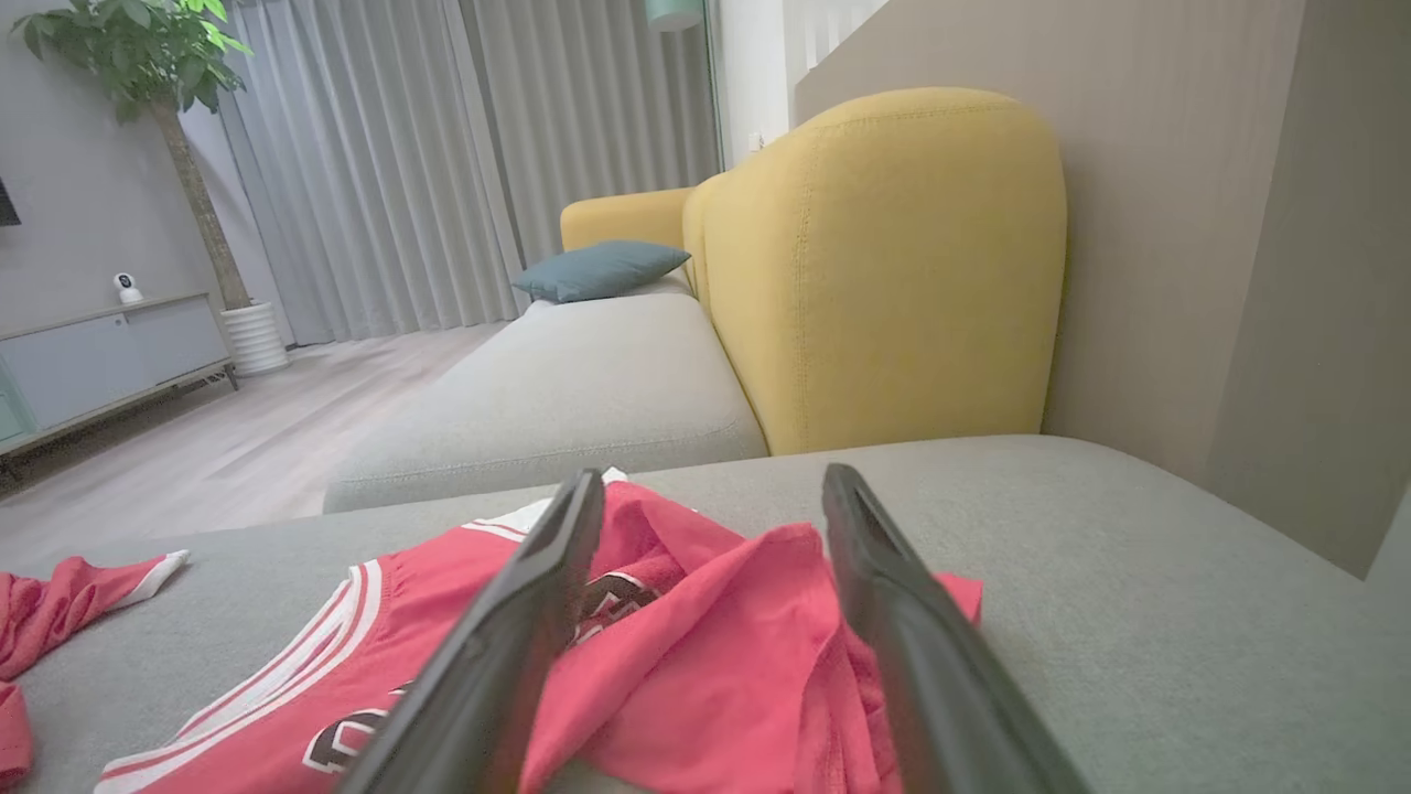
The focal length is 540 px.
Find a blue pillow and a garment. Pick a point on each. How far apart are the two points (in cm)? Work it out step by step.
Blue pillow: pixel (595, 271), depth: about 168.5 cm
Garment: pixel (712, 687), depth: about 23.3 cm
Difference across the image: about 72.0 cm
Depth difference = 168.5 - 23.3 = 145.2 cm
Total distance = sqrt(difference across the image^2 + depth difference^2) = sqrt(72.0^2 + 145.2^2) = 162.1 cm
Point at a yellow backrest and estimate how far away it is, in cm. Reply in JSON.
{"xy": [879, 229], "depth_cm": 52.3}
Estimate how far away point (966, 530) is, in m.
0.34
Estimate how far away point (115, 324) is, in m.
2.06
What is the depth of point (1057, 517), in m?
0.35
